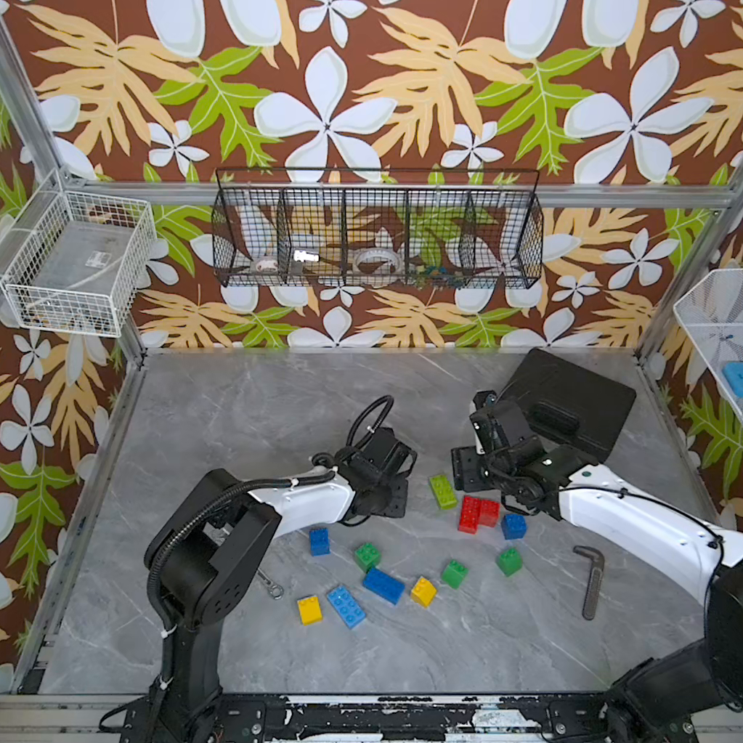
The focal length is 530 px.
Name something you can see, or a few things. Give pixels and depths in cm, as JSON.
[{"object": "dark blue long brick", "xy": [391, 588], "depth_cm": 87.7}, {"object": "red long brick", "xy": [475, 513], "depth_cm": 94.9}, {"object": "red square brick", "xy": [488, 511], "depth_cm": 93.9}, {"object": "black wire basket", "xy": [417, 228], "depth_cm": 97.8}, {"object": "yellow square brick", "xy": [310, 610], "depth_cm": 84.7}, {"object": "yellow square brick", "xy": [424, 593], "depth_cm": 86.5}]
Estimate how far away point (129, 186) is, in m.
0.95
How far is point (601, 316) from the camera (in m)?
1.20
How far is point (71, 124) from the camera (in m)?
0.87
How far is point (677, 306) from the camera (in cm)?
90.9
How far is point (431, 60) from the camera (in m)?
0.80
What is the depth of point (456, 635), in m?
0.84
